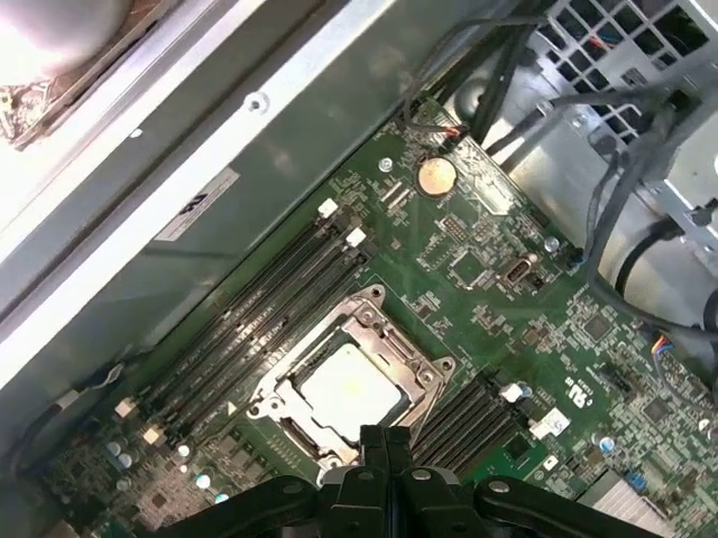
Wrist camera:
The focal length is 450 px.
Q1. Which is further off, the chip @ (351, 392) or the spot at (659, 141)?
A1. The chip @ (351, 392).

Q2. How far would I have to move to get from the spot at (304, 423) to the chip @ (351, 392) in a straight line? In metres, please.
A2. 0.031 metres.

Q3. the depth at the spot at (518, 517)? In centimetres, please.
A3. 10.1 centimetres.

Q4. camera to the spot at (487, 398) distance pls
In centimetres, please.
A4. 24.1 centimetres.

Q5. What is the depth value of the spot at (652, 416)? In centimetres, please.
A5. 24.8 centimetres.

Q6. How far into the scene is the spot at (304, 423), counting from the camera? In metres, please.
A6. 0.240 metres.

